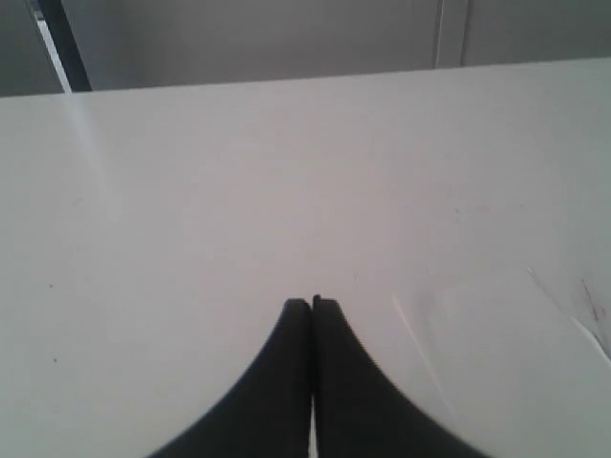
Q: Tell me the distance between the camera and pixel (470, 210).
A: About 41.5 cm from the camera.
Q: Estimate how far from the lens pixel (429, 269) is.
A: Close to 35.8 cm.
Q: At what distance from the camera does pixel (416, 284) appear?
A: Pixel (416, 284) sits about 34.6 cm away.
Q: For this image, determine the depth of pixel (574, 326).
A: Approximately 31.0 cm.
Q: how far away is pixel (470, 346) from the camera in this shot
A: Approximately 30.1 cm.
Q: What is the depth value of pixel (388, 261)?
A: The depth is 36.7 cm.
